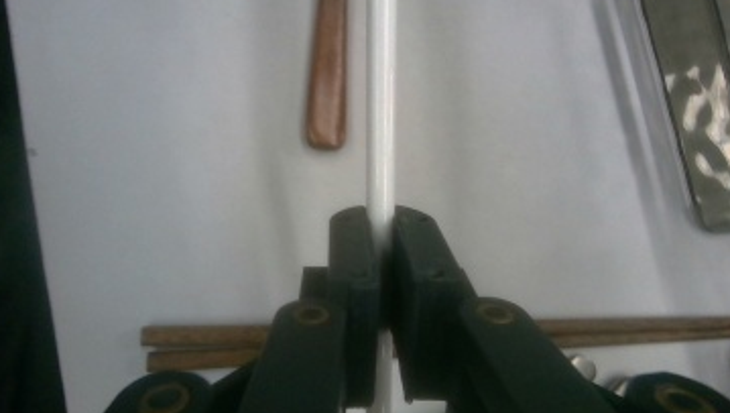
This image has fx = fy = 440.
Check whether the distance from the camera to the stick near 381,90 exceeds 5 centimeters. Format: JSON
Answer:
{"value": true}
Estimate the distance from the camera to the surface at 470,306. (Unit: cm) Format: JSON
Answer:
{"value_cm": 7.0}
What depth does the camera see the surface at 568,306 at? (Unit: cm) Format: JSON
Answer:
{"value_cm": 19.0}
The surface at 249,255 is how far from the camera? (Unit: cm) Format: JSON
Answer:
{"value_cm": 16.7}
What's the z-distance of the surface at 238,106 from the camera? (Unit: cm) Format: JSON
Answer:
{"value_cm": 17.2}
